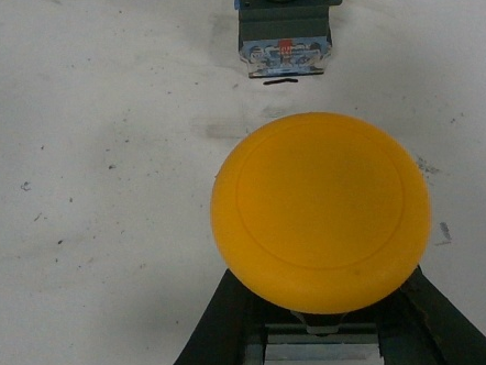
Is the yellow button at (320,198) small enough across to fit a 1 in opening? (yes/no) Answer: no
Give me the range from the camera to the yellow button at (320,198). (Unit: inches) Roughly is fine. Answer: 3
